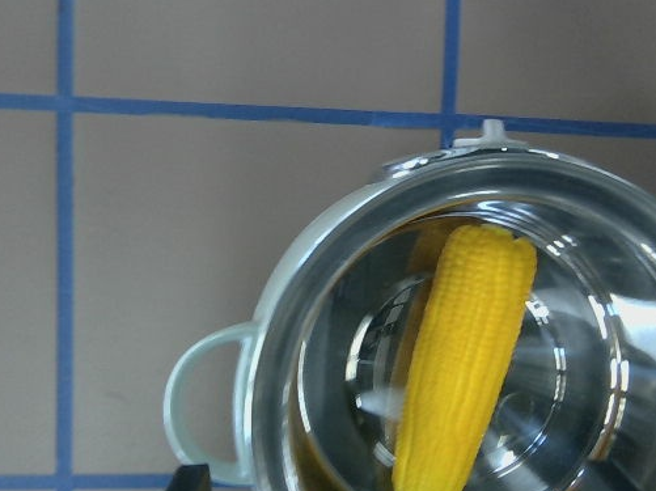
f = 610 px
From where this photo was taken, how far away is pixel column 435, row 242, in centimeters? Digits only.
35.1

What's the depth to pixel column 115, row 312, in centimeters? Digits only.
38.6

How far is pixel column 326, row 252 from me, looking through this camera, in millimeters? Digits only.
268

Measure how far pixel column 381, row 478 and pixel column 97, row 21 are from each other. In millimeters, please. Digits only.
326

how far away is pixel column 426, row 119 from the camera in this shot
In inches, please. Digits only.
15.7

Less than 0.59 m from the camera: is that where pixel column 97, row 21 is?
yep

